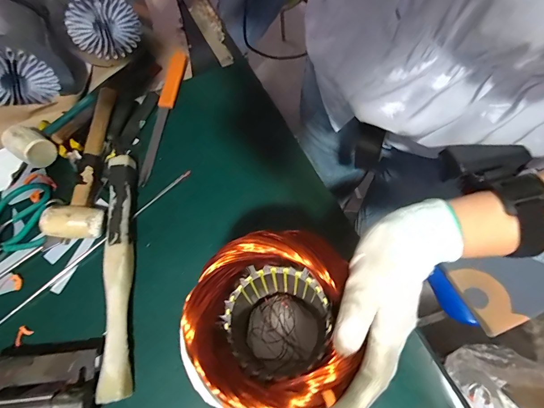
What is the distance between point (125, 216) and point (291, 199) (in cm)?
24.4

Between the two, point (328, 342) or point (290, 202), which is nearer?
point (328, 342)

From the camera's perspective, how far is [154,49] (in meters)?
0.639

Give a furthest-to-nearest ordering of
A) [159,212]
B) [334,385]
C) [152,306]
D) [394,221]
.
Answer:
[159,212]
[152,306]
[394,221]
[334,385]

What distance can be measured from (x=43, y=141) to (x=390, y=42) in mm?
515

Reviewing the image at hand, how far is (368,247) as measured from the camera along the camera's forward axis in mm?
256

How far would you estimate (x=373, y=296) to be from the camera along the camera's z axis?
0.786 ft

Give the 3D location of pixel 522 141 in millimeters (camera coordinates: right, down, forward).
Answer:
(230, -57, 301)

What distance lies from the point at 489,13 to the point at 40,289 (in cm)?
55.7

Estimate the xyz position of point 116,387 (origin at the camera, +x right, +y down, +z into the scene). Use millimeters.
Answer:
(-179, 212, 378)

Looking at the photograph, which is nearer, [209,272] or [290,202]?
[209,272]

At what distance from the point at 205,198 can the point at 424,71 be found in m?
0.360

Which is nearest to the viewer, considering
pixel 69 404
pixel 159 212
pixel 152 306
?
pixel 69 404

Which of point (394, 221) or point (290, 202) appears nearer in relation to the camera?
point (394, 221)

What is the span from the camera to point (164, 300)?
0.442 metres

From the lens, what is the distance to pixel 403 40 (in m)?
0.243

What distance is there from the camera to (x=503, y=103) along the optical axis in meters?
0.260

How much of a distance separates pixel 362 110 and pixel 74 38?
543mm

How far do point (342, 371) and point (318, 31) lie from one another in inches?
11.24

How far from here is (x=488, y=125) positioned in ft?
0.918

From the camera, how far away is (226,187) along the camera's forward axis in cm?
52.4

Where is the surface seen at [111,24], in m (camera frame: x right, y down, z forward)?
(-0.285, -0.319, 0.582)

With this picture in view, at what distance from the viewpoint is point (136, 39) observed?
2.019ft
